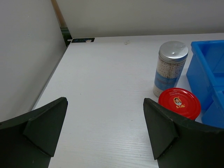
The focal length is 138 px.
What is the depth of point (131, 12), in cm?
55.7
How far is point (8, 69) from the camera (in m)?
0.390
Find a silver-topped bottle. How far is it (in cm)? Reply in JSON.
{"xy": [170, 68], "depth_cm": 29.8}
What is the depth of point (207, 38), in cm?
53.3
